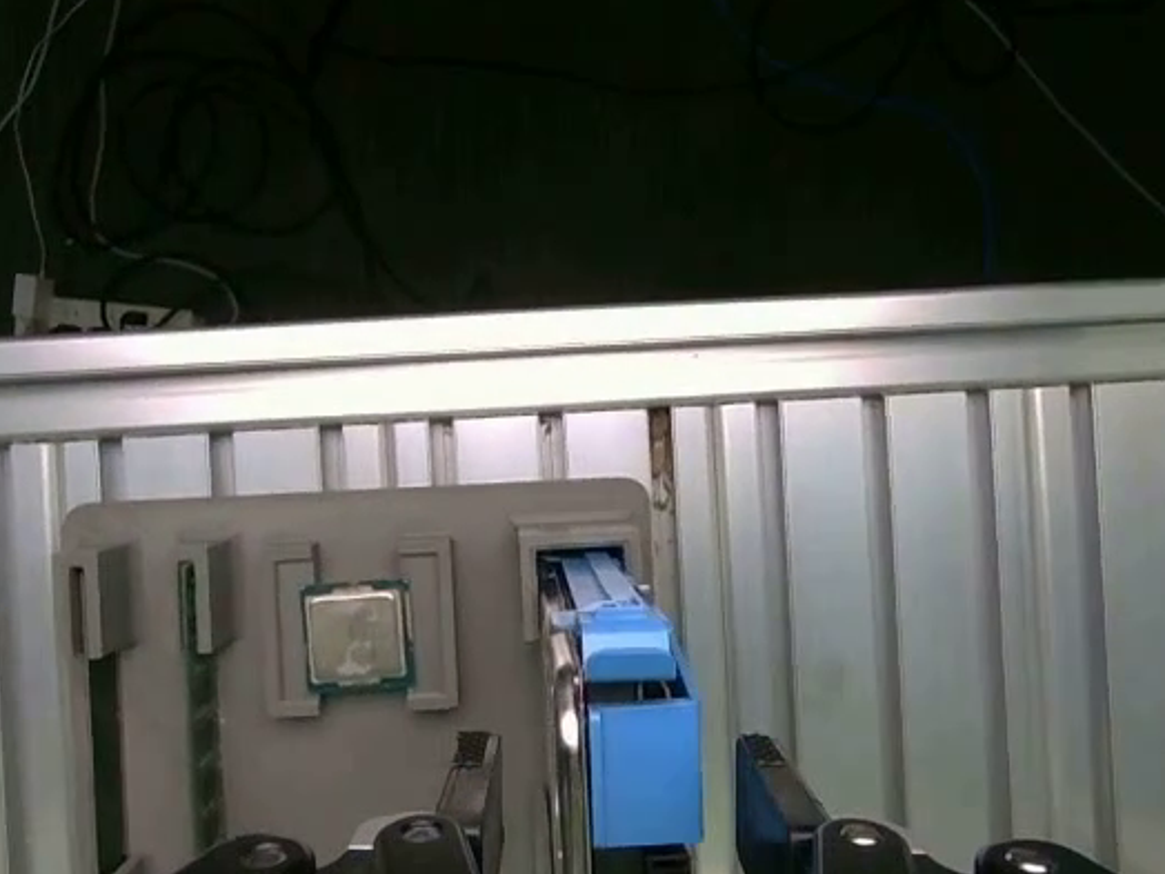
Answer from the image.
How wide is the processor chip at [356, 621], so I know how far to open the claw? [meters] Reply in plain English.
Width-wise, the processor chip at [356, 621] comes in at 0.035 metres.
